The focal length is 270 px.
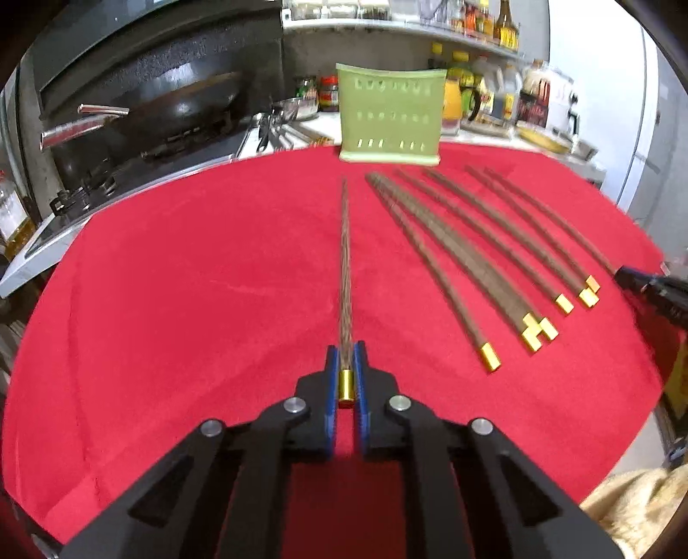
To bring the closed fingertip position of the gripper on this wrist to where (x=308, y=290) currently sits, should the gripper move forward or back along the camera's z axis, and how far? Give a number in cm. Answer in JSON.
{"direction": "forward", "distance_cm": 4.1}

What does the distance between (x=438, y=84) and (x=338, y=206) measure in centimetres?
21.5

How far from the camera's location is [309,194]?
26.1 centimetres

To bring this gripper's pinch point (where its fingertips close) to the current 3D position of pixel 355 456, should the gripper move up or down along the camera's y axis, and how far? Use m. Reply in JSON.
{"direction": "down", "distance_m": 0.040}

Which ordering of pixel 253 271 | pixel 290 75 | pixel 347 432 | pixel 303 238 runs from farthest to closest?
pixel 290 75 → pixel 303 238 → pixel 253 271 → pixel 347 432

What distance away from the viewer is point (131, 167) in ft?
1.584

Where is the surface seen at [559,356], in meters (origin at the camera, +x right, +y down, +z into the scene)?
(0.139, 0.043, 0.124)

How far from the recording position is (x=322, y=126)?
1.674 ft

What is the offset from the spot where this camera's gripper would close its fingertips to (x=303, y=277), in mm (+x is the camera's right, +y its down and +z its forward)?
(-27, -43, 48)

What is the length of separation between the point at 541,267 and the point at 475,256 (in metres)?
0.068

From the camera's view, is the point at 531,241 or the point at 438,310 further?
the point at 531,241

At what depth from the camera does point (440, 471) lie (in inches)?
1.81

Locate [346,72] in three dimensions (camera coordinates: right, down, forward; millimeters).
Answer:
(4, -262, 241)

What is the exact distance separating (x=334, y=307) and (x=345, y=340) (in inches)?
1.09

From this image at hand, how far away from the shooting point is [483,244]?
199 millimetres

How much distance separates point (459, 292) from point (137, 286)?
257mm

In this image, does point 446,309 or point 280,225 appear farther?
point 280,225

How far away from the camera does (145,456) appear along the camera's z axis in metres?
0.092

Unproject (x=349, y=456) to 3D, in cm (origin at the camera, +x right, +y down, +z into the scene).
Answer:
(0.3, 7.5, 10.2)

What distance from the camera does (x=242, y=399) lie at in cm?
12.1

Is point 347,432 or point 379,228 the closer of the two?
point 347,432

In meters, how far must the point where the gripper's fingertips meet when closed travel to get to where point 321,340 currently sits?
0.020

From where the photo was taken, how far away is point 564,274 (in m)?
0.168

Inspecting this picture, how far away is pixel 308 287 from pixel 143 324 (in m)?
0.130

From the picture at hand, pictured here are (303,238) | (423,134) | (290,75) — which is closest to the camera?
(303,238)

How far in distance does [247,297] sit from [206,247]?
3.22 inches

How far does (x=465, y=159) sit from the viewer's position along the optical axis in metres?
0.343
